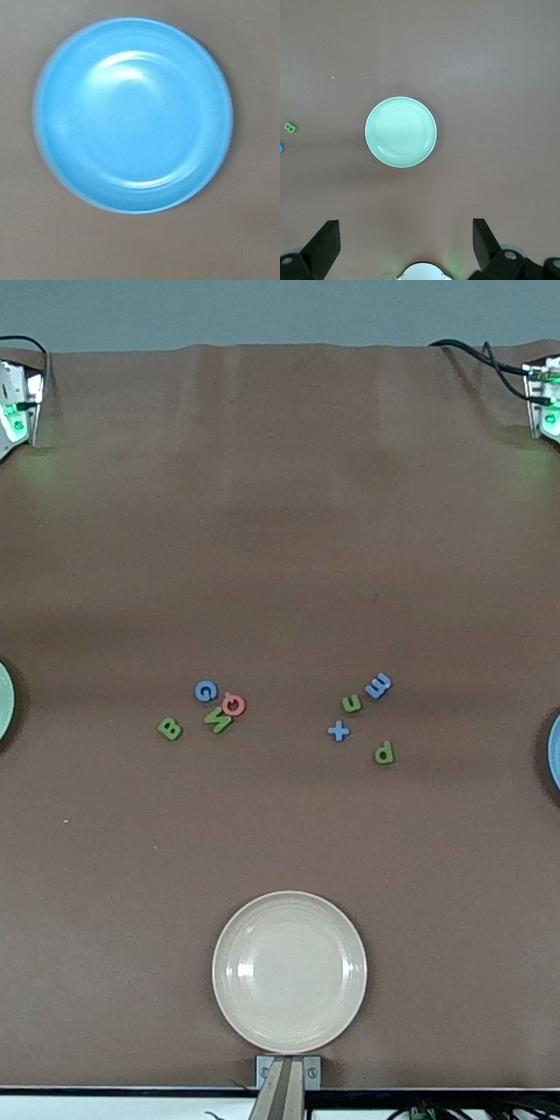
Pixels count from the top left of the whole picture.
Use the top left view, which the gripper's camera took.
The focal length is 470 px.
Not the length, the width: how wide is the blue plate seen at (134,112) in cm? Just the number.
20.3

Estimate depth: the blue plate seen at (134,112). I need it in cm. Just the number.
49.6

